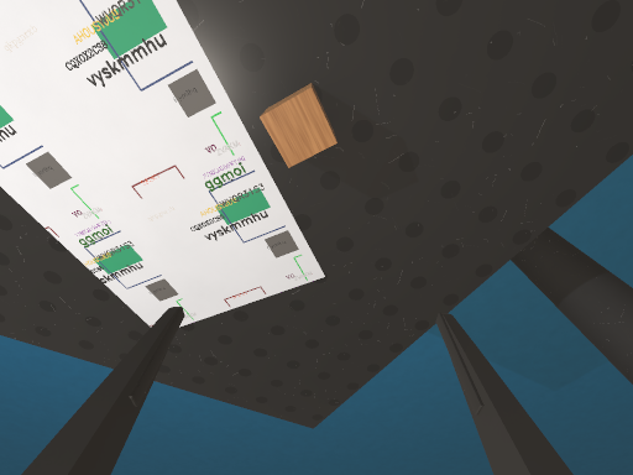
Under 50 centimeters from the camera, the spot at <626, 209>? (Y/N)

N

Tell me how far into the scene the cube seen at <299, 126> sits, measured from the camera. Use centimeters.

about 18.6 centimeters

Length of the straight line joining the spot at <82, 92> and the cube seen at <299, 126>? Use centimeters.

about 16.0 centimeters

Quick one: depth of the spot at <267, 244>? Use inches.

about 10.8 inches

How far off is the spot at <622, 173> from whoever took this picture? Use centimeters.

about 109.3 centimeters

